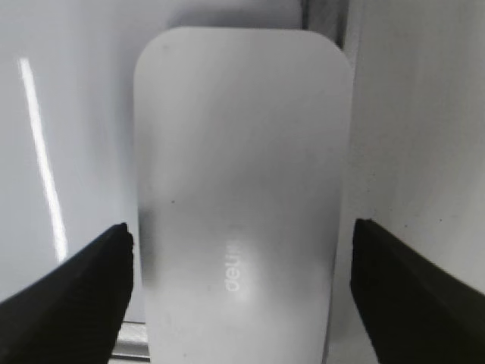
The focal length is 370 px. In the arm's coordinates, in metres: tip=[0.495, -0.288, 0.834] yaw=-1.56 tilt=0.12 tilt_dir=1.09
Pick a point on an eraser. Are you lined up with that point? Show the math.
Eraser: at (239, 197)
Spot straight below the gripper: (240, 246)
Offset right in the picture ~ 0.000 m
Offset up in the picture ~ 0.020 m
Picture right, in the arm's axes = (cos(yaw), sin(yaw)) = (cos(-1.56), sin(-1.56)) = (0.011, -1.000)
Picture up, in the arm's axes = (-sin(yaw), cos(yaw)) = (1.000, 0.011)
Move = offset right * picture right + offset up * picture up = 0.000 * (0.011, -1.000) + 0.020 * (1.000, 0.011) = (0.020, 0.000) m
Goal = tip + move = (0.495, -0.288) + (0.020, 0.000) = (0.515, -0.288) m
Length of the move = sqrt(0.020**2 + 0.000**2) = 0.02000 m
Lined up (within 0.02 m)? 0.02000 >= 0.02, so no
